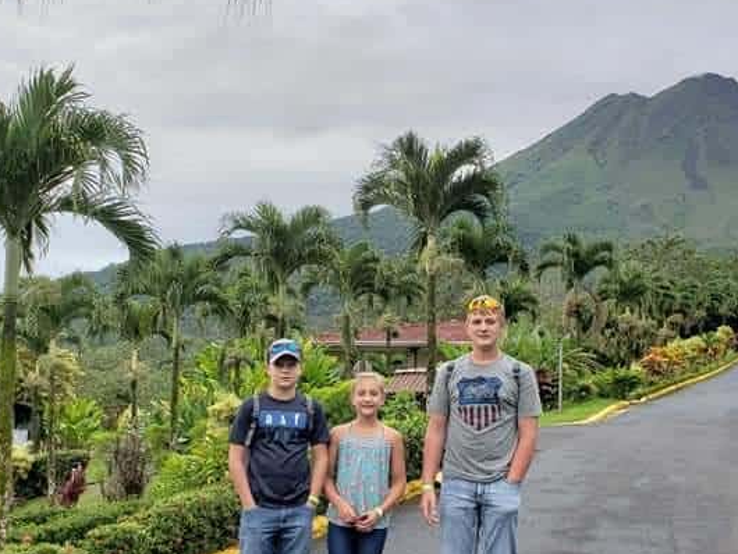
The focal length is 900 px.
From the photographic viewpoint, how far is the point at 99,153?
8568 millimetres

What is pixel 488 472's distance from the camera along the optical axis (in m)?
4.09

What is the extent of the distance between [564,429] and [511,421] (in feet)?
52.9

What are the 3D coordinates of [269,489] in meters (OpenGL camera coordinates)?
(-0.47, -1.00, -4.21)

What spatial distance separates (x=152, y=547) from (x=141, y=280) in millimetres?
3823

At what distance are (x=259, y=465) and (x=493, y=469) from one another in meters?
1.10

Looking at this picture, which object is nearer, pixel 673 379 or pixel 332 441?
pixel 332 441

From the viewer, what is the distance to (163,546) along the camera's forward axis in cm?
651

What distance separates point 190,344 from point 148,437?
21797mm

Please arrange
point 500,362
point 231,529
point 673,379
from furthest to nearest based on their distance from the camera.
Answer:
point 673,379 → point 231,529 → point 500,362

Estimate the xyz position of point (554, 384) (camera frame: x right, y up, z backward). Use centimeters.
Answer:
(643, -374, -3052)

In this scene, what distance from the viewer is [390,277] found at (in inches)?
1455

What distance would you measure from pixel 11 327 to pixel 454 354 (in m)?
17.1

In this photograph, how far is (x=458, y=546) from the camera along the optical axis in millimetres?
4116

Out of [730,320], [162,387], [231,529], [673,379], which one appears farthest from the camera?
[730,320]

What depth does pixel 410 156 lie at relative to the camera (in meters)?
15.8

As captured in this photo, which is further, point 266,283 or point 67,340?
point 67,340

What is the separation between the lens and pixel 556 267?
3983 cm

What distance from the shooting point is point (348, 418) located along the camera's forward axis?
11552 mm

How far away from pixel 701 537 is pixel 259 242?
1488cm

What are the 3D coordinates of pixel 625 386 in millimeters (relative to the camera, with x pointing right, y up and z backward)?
(8809, -3749, -30093)

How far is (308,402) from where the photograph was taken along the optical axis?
440 cm

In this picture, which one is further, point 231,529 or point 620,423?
point 620,423
